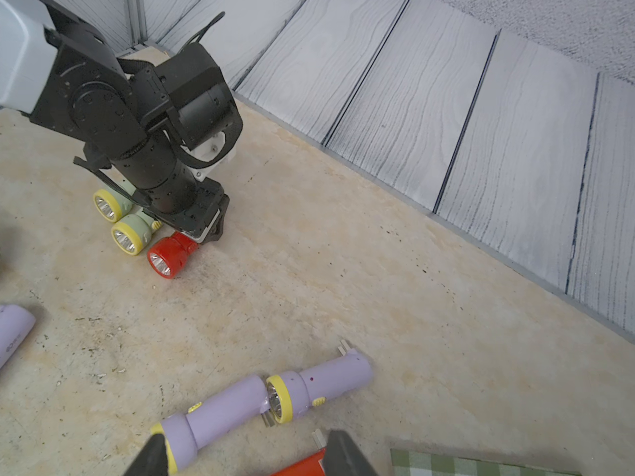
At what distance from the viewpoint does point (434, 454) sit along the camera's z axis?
0.370 meters

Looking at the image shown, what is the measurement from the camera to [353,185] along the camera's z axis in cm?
60.3

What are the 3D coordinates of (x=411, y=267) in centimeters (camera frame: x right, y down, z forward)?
(13.3, 4.3, 53.3)

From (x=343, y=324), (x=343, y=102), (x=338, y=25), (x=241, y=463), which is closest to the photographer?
(x=241, y=463)

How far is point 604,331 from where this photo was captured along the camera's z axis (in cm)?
56.5

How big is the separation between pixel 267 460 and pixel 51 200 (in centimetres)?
42.6

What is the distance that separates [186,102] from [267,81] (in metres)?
0.418

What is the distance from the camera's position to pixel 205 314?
1.294ft

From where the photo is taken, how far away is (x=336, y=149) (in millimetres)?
653

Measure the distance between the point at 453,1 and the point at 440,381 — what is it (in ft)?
1.514

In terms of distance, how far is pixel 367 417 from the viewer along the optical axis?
15.30 inches

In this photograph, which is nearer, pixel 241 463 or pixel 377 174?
pixel 241 463

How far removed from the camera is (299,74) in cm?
61.8

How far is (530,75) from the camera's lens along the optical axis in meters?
0.501

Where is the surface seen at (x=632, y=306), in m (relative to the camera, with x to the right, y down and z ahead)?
(0.428, 0.090, 0.561)

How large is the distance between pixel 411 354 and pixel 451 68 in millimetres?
378

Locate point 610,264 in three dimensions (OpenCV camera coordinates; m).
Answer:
(0.393, 0.035, 0.550)

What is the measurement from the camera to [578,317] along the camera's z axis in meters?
0.565

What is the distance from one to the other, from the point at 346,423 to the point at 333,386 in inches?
1.91

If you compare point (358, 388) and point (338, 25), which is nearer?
point (358, 388)

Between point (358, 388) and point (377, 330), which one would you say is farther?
point (377, 330)

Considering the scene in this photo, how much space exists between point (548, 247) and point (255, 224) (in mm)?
437

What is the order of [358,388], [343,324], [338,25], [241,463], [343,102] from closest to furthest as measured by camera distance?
[241,463] < [358,388] < [343,324] < [338,25] < [343,102]
